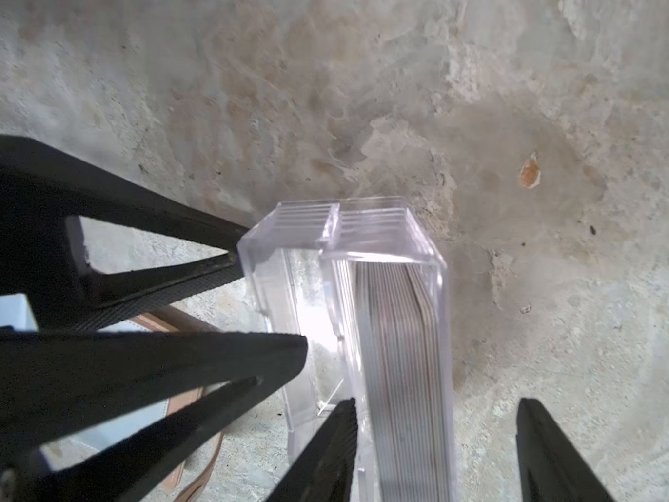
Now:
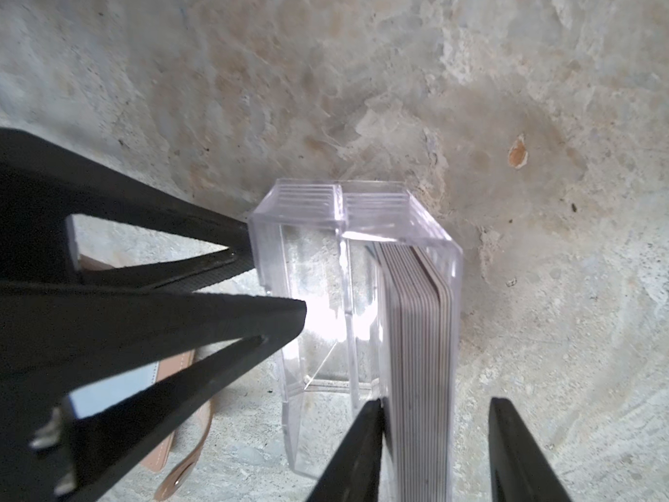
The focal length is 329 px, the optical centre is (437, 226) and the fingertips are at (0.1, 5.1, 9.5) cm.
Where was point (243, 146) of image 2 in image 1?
[253, 169]
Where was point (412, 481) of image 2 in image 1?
out of view
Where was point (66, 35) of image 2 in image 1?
[93, 68]
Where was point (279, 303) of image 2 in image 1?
[275, 338]
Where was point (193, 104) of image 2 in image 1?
[206, 129]
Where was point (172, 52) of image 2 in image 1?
[187, 80]
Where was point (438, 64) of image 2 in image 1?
[444, 82]
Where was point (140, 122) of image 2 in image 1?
[158, 148]
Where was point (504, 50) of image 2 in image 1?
[513, 65]
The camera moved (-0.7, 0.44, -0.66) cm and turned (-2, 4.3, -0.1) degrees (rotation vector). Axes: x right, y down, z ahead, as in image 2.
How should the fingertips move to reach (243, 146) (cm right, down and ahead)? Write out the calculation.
In image 1: (253, 169)
Lens distortion: small
Without the rotation = (253, 169) rotated by (2, -4.3, 0.1) degrees = (218, 154)
Shift in x = 218 - 243 = -25 px
Pixels from centre = 218 - 437 = -219 px
Depth = (focal length * move right - pixels from centre * move ahead) / shift = (329 * (-0.7) - (-219) * (-0.66)) / (-25) = (-230.3 - 144.54) / (-25) = -374.84 / (-25) = 15.0 cm
Right of the camera: about -8.9 cm
Down from the camera: about -3.4 cm
From the fingertips = (right, down, depth) - fingertips = (-8.9, -3.4, 15.0) - (0.1, 5.1, 9.5) = (-9.0, -8.5, 5.5) cm
Between the fingers? no
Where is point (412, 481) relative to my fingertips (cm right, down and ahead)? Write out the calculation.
In image 1: out of view, so can't triangulate
Estimated depth: about 8.9 cm
Right of the camera: about -0.7 cm
Down from the camera: about 6.4 cm
From the fingertips = (right, down, depth) - fingertips = (-0.7, 6.4, 8.9) - (0.1, 5.1, 9.5) = (-0.8, 1.3, -0.6) cm
Between the fingers? yes
